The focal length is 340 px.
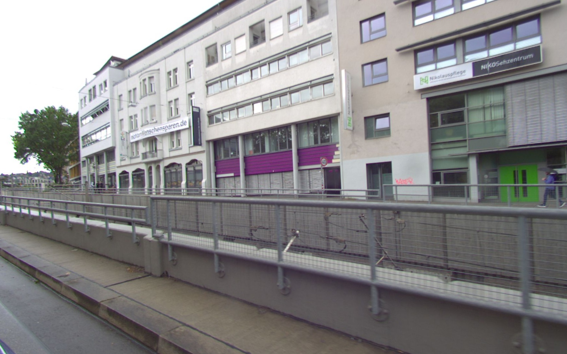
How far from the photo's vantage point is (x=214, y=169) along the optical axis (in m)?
35.1

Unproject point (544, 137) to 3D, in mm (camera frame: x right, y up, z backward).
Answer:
(13674, 2005, -18270)

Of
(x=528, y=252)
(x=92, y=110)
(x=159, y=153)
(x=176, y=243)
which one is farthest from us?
(x=92, y=110)

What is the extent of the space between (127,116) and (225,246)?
36404 mm

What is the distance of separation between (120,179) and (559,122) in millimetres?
47863

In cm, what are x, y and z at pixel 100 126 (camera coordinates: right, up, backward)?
(-2806, 748, -5084)

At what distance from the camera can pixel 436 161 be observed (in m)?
21.7

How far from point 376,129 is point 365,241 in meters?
13.9

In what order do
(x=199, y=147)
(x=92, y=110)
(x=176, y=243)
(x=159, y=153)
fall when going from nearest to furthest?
1. (x=176, y=243)
2. (x=199, y=147)
3. (x=159, y=153)
4. (x=92, y=110)

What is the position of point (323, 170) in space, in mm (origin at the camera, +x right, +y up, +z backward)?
(3189, 477, -27175)

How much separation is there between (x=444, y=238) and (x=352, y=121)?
51.1 feet

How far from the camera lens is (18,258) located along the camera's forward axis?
239 inches

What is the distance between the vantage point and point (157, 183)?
41.3 metres

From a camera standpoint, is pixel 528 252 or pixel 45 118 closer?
pixel 528 252

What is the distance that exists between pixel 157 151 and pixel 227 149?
1050 cm

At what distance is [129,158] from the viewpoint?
1780 inches

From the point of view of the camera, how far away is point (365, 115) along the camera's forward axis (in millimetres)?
24002

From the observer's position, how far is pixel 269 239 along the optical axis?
1414 cm

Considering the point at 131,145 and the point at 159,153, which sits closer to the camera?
the point at 159,153

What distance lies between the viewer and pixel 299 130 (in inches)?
1140

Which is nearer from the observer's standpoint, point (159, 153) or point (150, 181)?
point (159, 153)

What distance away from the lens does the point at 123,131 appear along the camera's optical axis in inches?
1814

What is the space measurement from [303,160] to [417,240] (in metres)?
18.2
